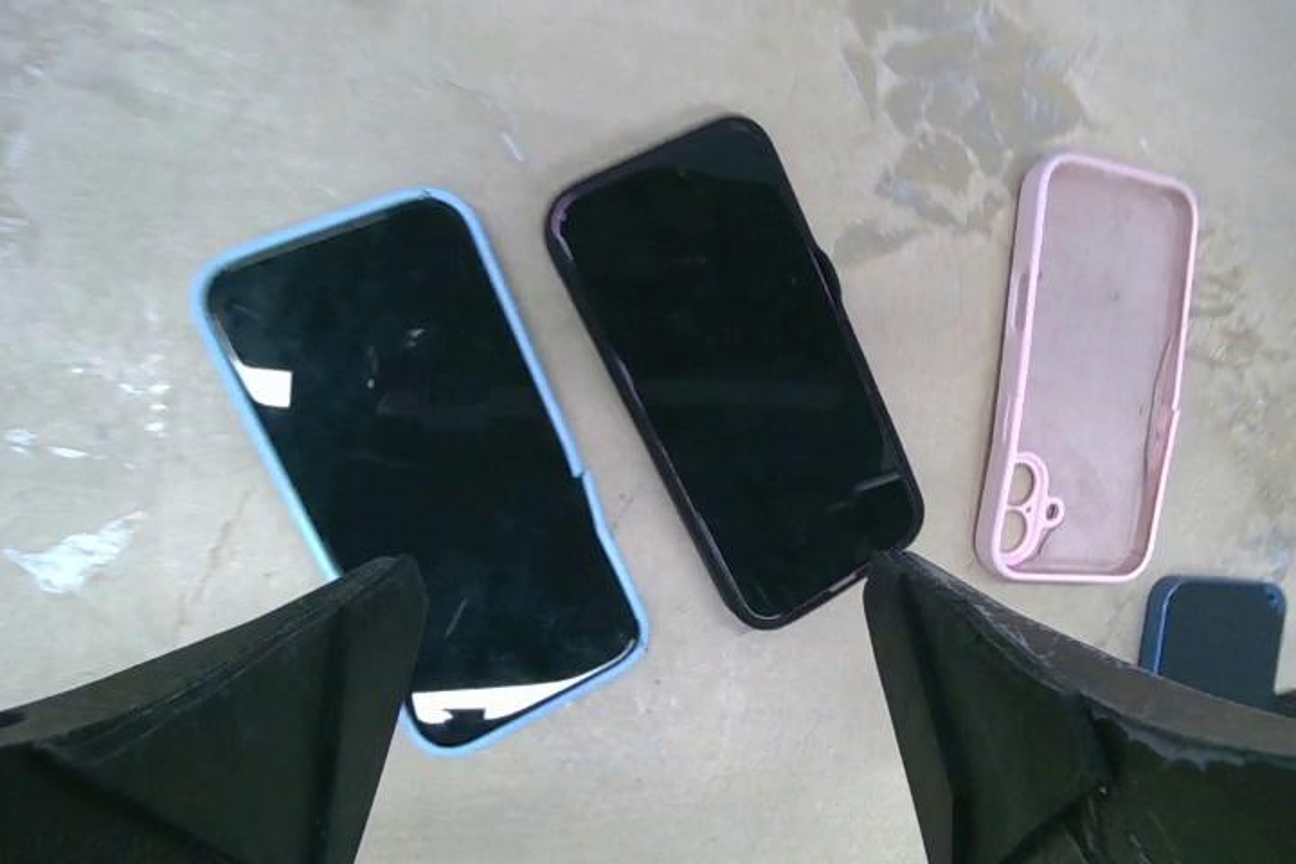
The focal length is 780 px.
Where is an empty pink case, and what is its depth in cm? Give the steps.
Location: (1093, 369)
Edges: (1062, 582), (1117, 164)
Apparent size = sqrt((1117 - 1062)^2 + (582 - 164)^2) = 422 px
True size: about 15.4 cm
Distance from the camera = focal length * true size / apparent size = 780 * 15.4 / 422 = 28.5 cm
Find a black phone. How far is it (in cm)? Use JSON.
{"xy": [733, 369], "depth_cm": 23.7}
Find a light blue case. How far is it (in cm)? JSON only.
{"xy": [418, 468], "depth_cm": 21.0}
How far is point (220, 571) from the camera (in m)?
0.209
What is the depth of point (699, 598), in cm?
25.1
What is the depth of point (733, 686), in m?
0.258
